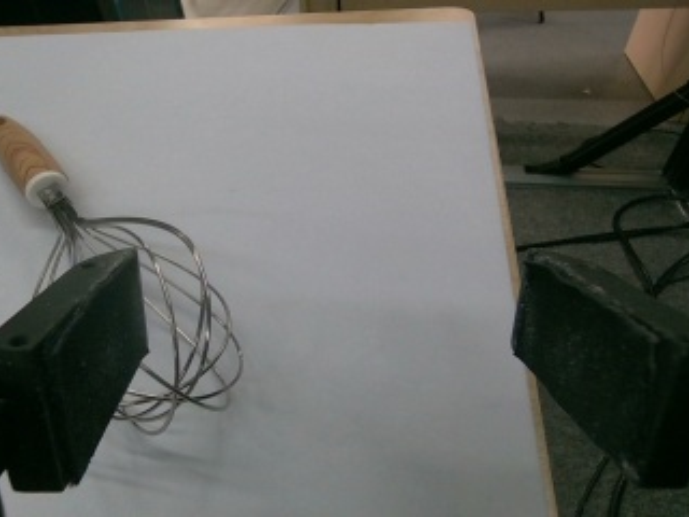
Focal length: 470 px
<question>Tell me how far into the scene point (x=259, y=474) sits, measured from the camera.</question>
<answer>The camera is separated from point (x=259, y=474) by 0.130 m.</answer>
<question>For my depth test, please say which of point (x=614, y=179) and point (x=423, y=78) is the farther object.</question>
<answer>Between point (x=423, y=78) and point (x=614, y=179), the one that lies farther from the camera is point (x=614, y=179).</answer>
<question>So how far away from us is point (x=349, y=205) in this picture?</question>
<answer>Seen from the camera, point (x=349, y=205) lies at a depth of 0.211 m.</answer>
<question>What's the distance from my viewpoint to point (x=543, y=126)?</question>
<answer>The depth of point (x=543, y=126) is 1.518 m.</answer>
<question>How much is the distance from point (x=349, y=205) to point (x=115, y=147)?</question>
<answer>The distance of point (x=349, y=205) from point (x=115, y=147) is about 0.150 m.</answer>
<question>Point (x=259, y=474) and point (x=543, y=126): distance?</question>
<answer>A string stretched from point (x=259, y=474) to point (x=543, y=126) would measure 1.601 m.</answer>
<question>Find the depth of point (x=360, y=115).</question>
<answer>Along the camera's viewing axis, point (x=360, y=115) is 0.269 m out.</answer>
